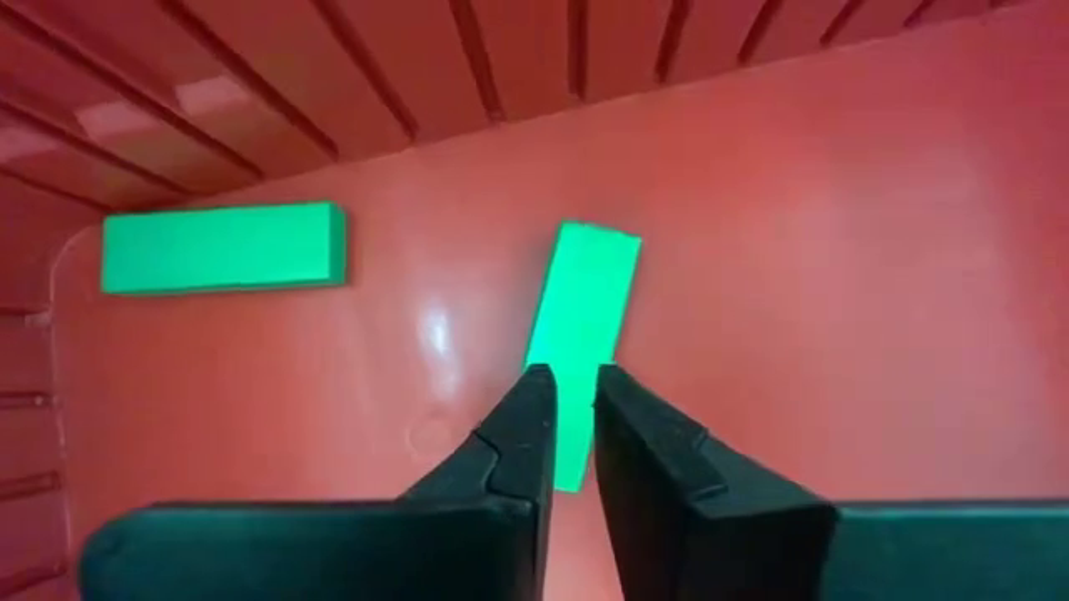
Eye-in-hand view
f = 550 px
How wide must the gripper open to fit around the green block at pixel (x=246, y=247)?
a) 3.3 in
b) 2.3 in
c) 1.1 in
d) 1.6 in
c
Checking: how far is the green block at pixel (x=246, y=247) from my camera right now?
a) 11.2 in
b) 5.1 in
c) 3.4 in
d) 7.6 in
d
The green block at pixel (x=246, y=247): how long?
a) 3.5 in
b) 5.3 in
a
